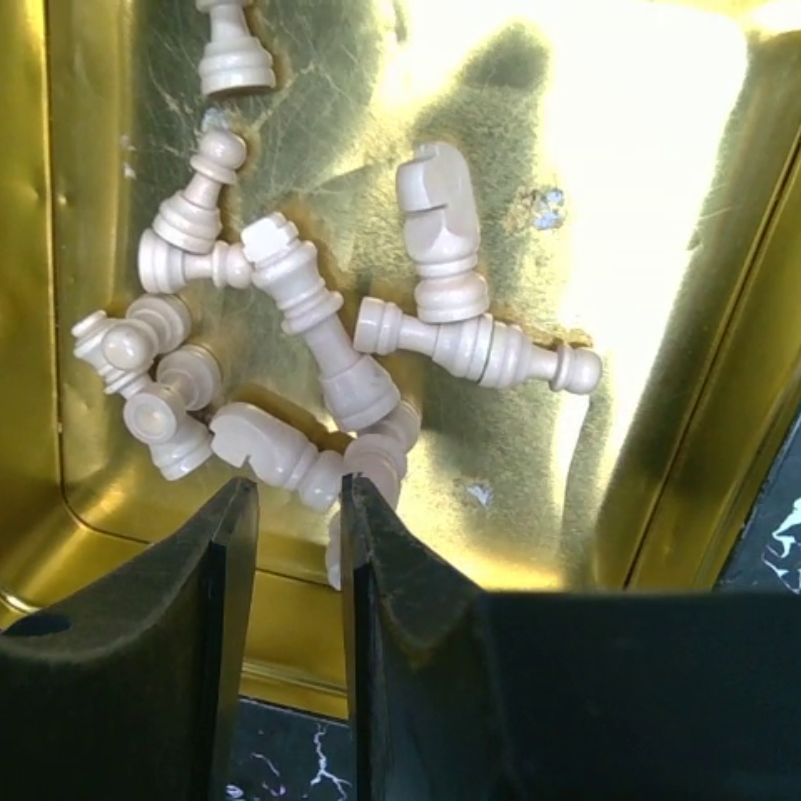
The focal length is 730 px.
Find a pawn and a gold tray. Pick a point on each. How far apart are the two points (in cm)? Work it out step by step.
Pawn: pixel (191, 221), depth ≈ 16.7 cm
Gold tray: pixel (691, 134), depth ≈ 15.3 cm
Offset in the image plane ≈ 11.0 cm
Depth offset = 16.7 - 15.3 = 1.4 cm
Straight-line distance = sqrt(offset in the image plane^2 + depth offset^2) = sqrt(11.0^2 + 1.4^2) = 11.1 cm
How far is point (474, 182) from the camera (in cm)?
16.5
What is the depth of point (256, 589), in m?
0.219
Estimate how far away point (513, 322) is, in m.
0.176
